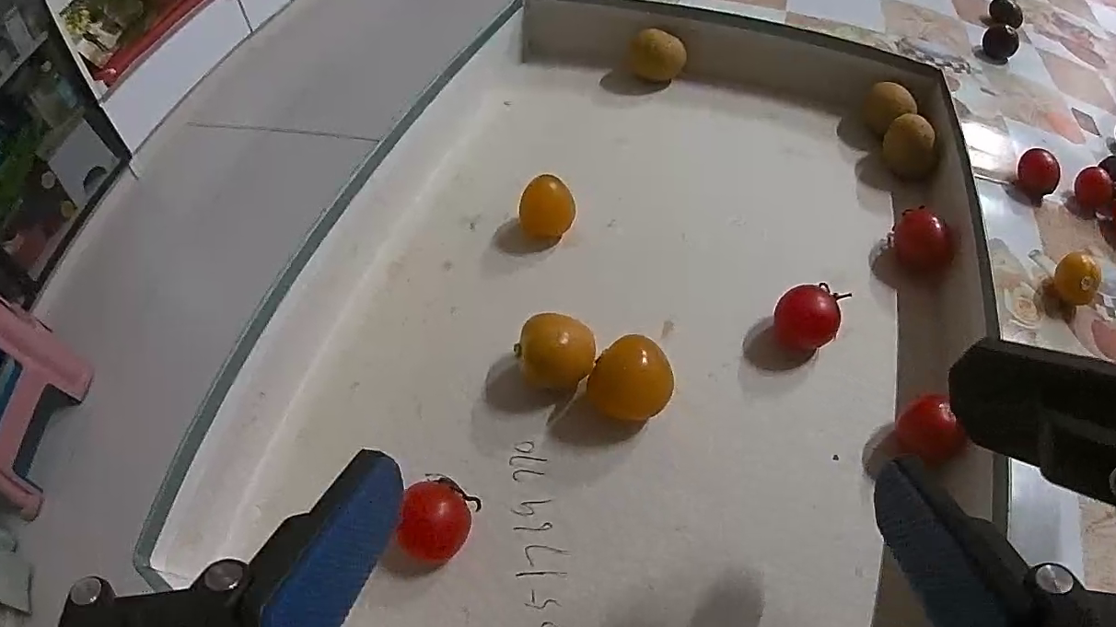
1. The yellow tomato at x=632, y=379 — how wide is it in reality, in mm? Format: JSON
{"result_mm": 22}
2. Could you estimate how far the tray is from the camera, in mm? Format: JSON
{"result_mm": 129}
